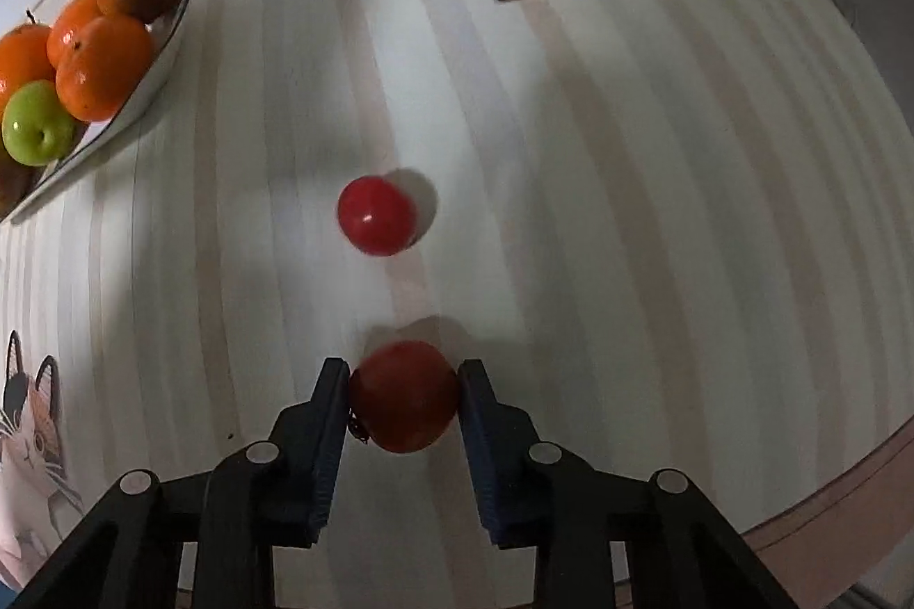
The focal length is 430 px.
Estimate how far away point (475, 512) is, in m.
0.121
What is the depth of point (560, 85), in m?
0.144
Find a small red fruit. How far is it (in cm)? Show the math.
Pixel: (375, 214)
Opposite edges: (346, 186), (407, 247)
Size in pixels = sqrt((407 - 346)^2 + (247 - 186)^2) = 86 px
Physical size: about 2.7 cm
Depth = focal length * physical size / size in pixels = 430 * 2.7 / 86 = 13.5 cm
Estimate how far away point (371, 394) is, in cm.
11.3
